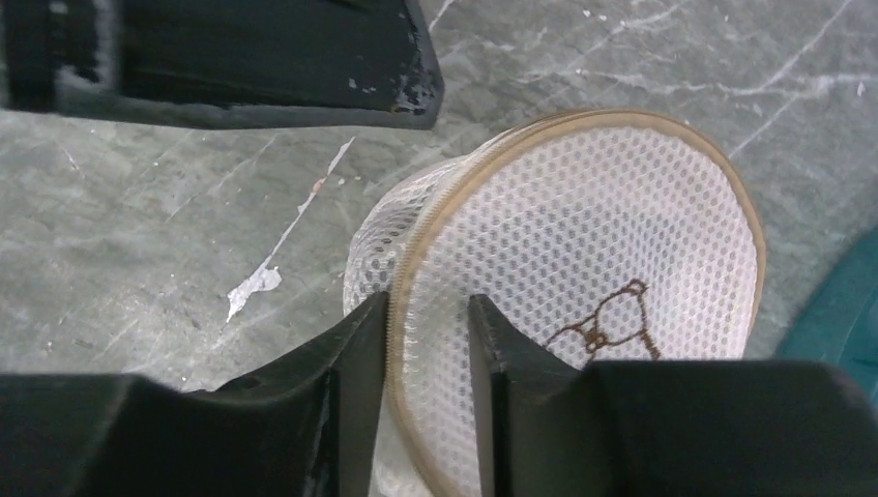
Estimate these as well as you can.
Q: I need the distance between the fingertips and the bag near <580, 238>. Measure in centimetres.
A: 5.6 centimeters
